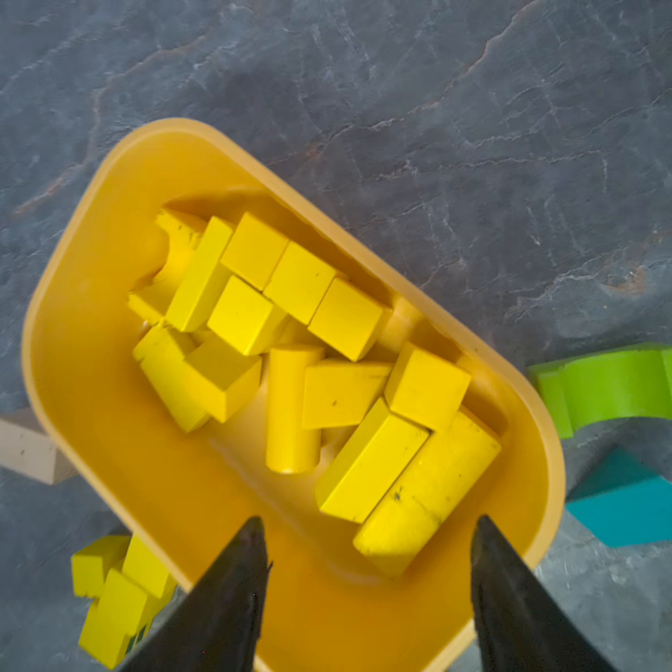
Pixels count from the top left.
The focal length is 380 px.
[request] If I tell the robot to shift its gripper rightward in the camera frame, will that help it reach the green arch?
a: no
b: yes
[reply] b
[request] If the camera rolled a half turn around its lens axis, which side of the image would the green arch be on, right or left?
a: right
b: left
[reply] b
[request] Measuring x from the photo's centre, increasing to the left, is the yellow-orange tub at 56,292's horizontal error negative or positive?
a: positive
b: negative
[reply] a
